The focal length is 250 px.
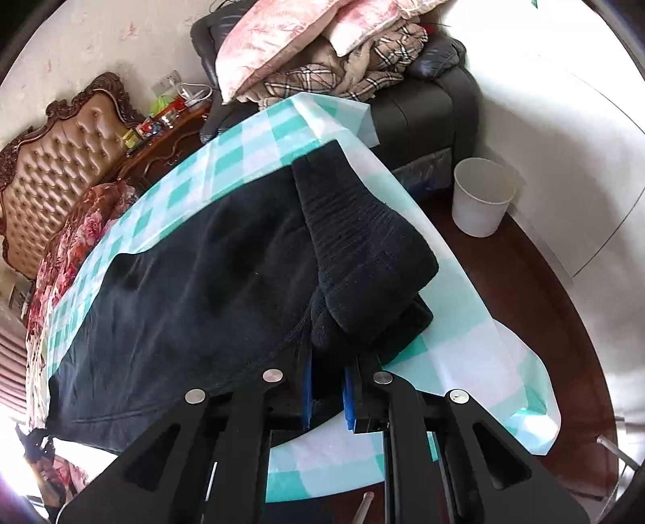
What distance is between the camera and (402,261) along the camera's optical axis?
117 mm

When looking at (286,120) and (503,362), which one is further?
(286,120)

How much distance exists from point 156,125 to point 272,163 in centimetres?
111.1

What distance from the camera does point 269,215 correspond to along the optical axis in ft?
0.76

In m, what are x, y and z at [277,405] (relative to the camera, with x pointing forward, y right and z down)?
(0.066, -0.014, 0.041)

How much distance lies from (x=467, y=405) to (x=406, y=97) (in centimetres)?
76.1

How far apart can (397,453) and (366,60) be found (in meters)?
0.77

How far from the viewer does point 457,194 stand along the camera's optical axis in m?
0.74

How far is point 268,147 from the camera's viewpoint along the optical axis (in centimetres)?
33.6

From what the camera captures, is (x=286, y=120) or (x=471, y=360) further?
(x=286, y=120)

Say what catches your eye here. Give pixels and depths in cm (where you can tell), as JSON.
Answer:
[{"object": "green-and-white checked cloth", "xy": [463, 355], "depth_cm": 13.9}, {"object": "tufted brown headboard", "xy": [60, 145]}, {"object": "white bin", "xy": [479, 198]}]

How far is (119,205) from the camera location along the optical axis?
35.47 inches

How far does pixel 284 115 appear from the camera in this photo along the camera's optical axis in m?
0.38

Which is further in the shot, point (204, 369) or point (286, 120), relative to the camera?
point (286, 120)

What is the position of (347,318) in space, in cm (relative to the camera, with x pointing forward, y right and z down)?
(10.7, 1.0, 2.2)

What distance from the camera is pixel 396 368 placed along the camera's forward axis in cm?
14.9

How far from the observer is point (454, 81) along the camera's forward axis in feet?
1.76

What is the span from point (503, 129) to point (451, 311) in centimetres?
83.7
